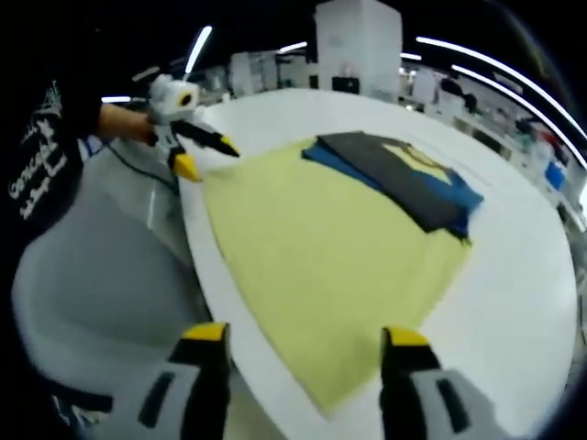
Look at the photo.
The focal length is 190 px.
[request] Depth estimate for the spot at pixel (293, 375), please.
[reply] 112 millimetres
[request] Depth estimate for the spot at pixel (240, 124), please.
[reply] 554 millimetres
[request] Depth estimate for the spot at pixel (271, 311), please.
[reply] 147 millimetres
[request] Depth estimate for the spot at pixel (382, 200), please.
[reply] 238 millimetres
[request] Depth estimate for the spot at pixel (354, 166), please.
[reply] 294 millimetres
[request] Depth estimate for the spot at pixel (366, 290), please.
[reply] 156 millimetres
